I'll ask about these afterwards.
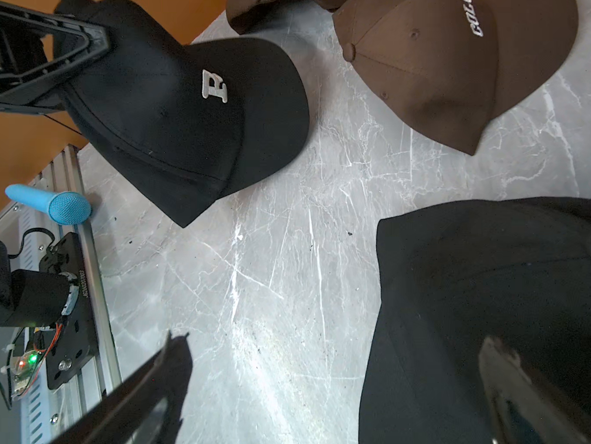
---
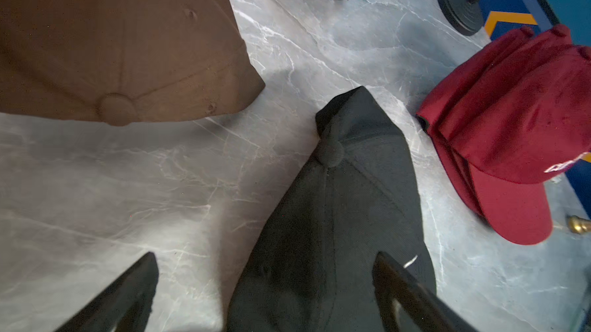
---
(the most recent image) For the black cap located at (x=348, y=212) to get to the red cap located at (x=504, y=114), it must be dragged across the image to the right.
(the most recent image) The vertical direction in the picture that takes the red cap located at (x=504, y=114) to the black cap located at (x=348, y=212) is down.
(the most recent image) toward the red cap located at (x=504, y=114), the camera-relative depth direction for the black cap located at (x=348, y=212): farther
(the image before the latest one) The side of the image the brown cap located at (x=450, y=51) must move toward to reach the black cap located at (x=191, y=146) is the left.
